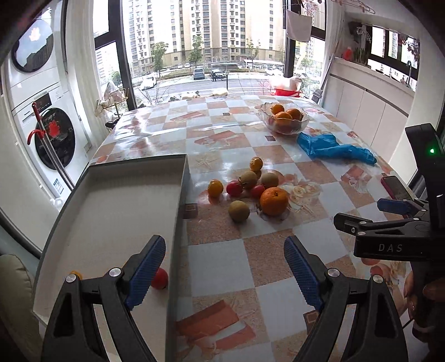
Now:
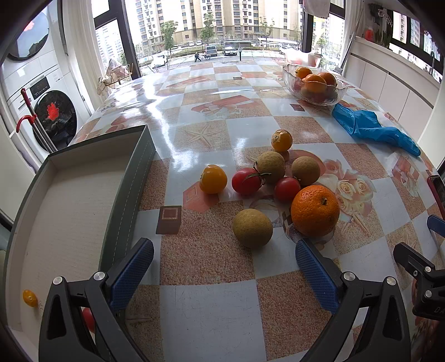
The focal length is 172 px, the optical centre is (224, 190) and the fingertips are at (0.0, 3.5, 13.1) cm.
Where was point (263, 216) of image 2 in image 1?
[244, 203]
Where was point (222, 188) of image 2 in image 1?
[220, 192]
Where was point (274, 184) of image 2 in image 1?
[250, 189]
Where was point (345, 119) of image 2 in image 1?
[305, 144]
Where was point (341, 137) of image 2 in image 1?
[300, 158]
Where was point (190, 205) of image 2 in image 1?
[202, 202]
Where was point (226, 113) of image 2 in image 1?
[220, 146]
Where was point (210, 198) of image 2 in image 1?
[213, 199]
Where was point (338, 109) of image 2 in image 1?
[301, 136]
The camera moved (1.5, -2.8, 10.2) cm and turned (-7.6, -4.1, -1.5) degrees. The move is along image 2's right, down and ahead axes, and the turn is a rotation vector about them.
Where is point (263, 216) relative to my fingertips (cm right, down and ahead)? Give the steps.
Match in image 1: (244, 203)
Lens distortion: small
Corrected for the turn = (244, 203) rotated by (7.6, 4.1, 1.5) degrees = (257, 181)
Shift in y = 181 - 216 = -35 px
Pixels from centre = 181 - 190 = -9 px
Depth = (focal length * move down - pixels from centre * move ahead) / shift = (172 * (-2.8) - (-9) * 10.2) / (-35) = (-481.6 - (-91.8)) / (-35) = -389.8 / (-35) = 11.1 cm
Right of the camera = (x - centre x) * depth / focal length = (263 - 224) * 11.1 / 172 = 2.5 cm
Down from the camera = (y - centre y) * depth / focal length = (216 - 190) * 11.1 / 172 = 1.7 cm
Offset = (right, down, depth) - fingertips = (2.5, 1.7, 11.1) - (0.0, 3.5, 13.1) = (2.5, -1.8, -2.0) cm
Is that point where the fingertips would close? no
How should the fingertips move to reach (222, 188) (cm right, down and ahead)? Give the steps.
Match in image 1: (220, 192)
Lens distortion: small
Corrected for the turn = (220, 192) rotated by (7.6, 4.1, 1.5) degrees = (233, 169)
Shift in y = 169 - 188 = -19 px
Pixels from centre = 169 - 190 = -21 px
Depth = (focal length * move down - pixels from centre * move ahead) / shift = (172 * (-2.8) - (-21) * 10.2) / (-19) = (-481.6 - (-214.2)) / (-19) = -267.4 / (-19) = 14.1 cm
Right of the camera = (x - centre x) * depth / focal length = (222 - 224) * 14.1 / 172 = -0.2 cm
Down from the camera = (y - centre y) * depth / focal length = (188 - 190) * 14.1 / 172 = -0.2 cm
Offset = (right, down, depth) - fingertips = (-0.2, -0.2, 14.1) - (0.0, 3.5, 13.1) = (-0.2, -3.7, 1.0) cm
Is that point where the fingertips would close? no
